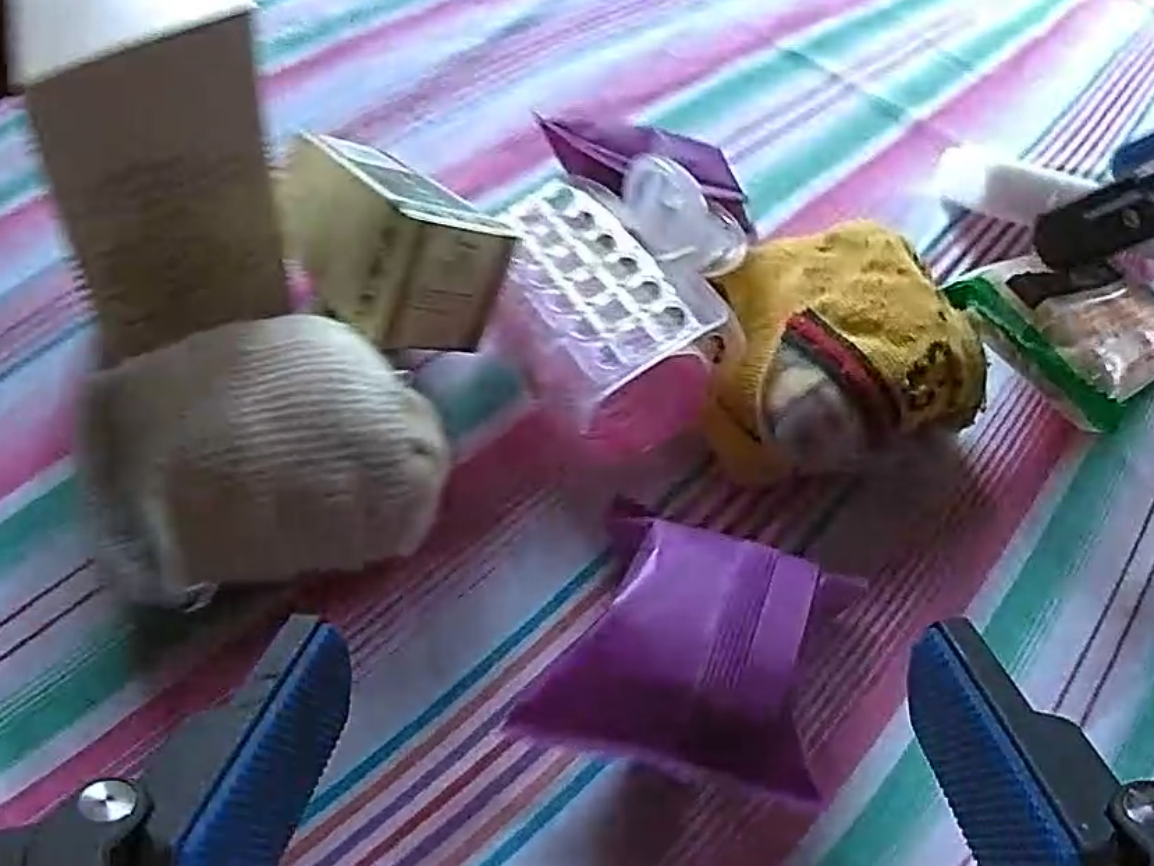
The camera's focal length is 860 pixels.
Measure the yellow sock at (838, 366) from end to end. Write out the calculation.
Physical size ~ 5.7 cm
Endpoints: (810, 234), (861, 468)
Apparent size = sqrt((861 - 810)**2 + (468 - 234)**2) = 239 px
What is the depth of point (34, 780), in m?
0.133
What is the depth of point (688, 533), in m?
0.161
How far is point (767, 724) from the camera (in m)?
0.137
